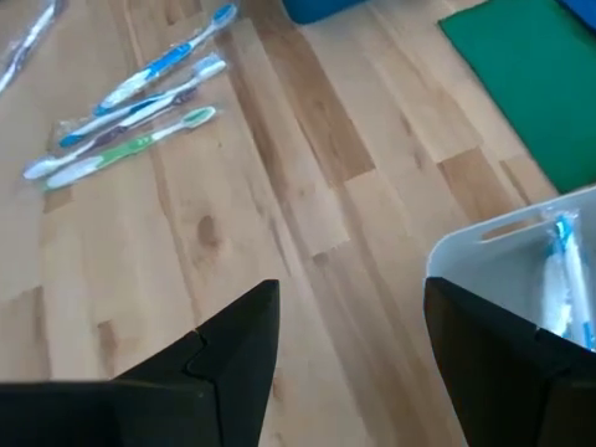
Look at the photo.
The camera depth at the white bin located at column 573, row 286 is 21 cm.
Of point column 360, row 355 and point column 13, row 36, the shallower in depth is point column 360, row 355.
In this image, the depth of point column 108, row 207 is roughly 38 cm.
Comparing point column 529, row 222 with point column 426, row 36, the object at greater depth is point column 426, row 36.
The z-distance from the camera to point column 279, row 419 is 28 cm.
